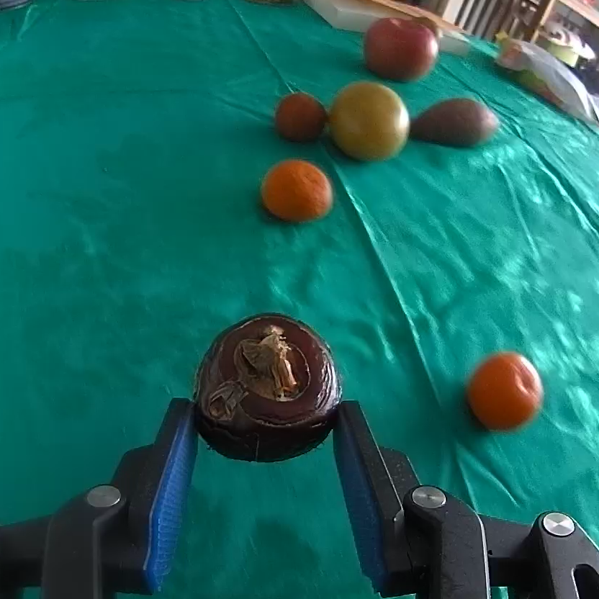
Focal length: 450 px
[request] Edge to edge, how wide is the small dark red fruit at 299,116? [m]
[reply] Just about 0.032 m.
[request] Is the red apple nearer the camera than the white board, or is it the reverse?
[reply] It looks like the red apple is nearer.
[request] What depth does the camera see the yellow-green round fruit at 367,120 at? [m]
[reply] It's 0.238 m away.
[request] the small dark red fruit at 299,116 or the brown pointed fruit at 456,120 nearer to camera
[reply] The small dark red fruit, by the look of it.
